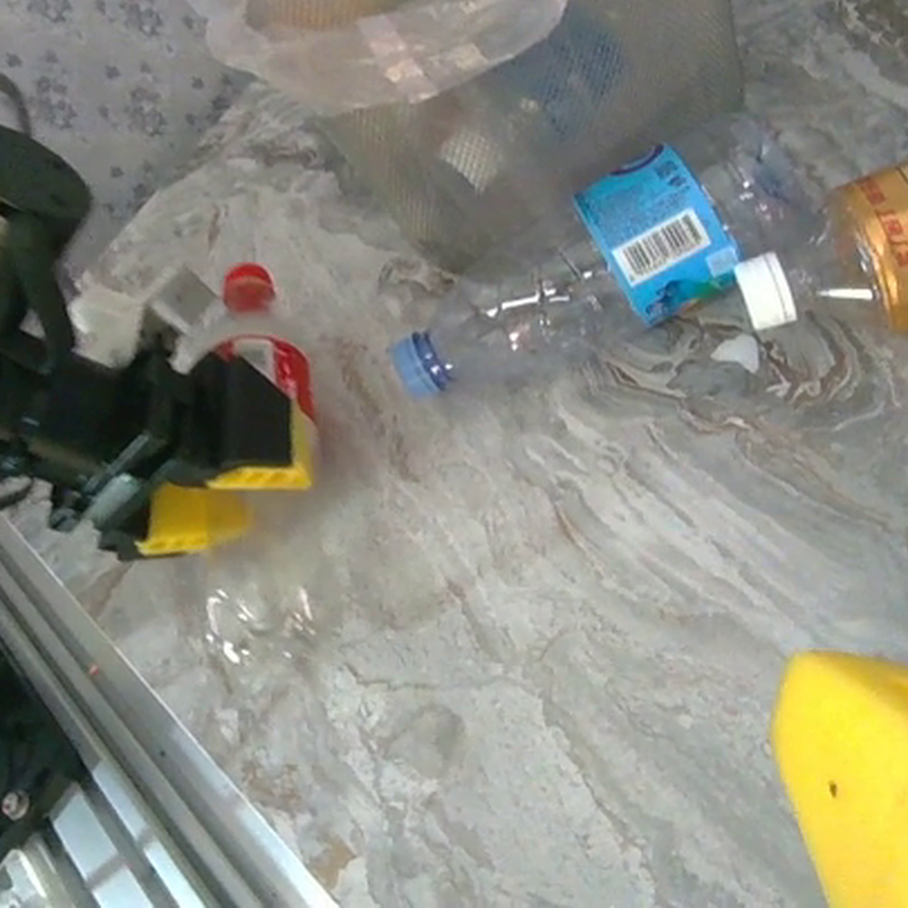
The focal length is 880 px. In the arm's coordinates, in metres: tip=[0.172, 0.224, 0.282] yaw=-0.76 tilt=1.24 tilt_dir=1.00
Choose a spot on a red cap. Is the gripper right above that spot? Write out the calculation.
Red cap: pixel (249, 292)
Spot straight below the gripper: below the image
Gap right in the image ≈ -0.171 m
Gap up in the image ≈ 0.357 m
Image right, in the arm's axes = (cos(yaw), sin(yaw)) = (cos(-0.76), sin(-0.76)) = (0.725, -0.689)
Image up, in the arm's axes = (-sin(yaw), cos(yaw)) = (0.689, 0.725)
Move = gap right × image right + gap up × image up = -0.171 × (0.725, -0.689) + 0.357 × (0.689, 0.725) = (0.122, 0.377) m
New position = tip + move = (0.172, 0.224) + (0.122, 0.377) = (0.294, 0.601) m
Length of the move = √(0.122² + 0.377²) = 0.396 m
Lined up (within 0.02 m)? 0.396 ≥ 0.02, so no
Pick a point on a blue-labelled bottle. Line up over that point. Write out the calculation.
Blue-labelled bottle: pixel (649, 245)
Spot straight below the gripper: below the image
Gap right in the image ≈ 0.046 m
Gap up in the image ≈ 0.255 m
Image right, in the arm's axes = (cos(yaw), sin(yaw)) = (cos(-0.76), sin(-0.76)) = (0.725, -0.689)
Image up, in the arm's axes = (-sin(yaw), cos(yaw)) = (0.689, 0.725)
Move = gap right × image right + gap up × image up = 0.046 × (0.725, -0.689) + 0.255 × (0.689, 0.725) = (0.209, 0.153) m
New position = tip + move = (0.172, 0.224) + (0.209, 0.153) = (0.381, 0.377) m
Length of the move = √(0.209² + 0.153²) = 0.259 m
Already lined up (within 0.02 m)? 0.259 ≥ 0.02, so no
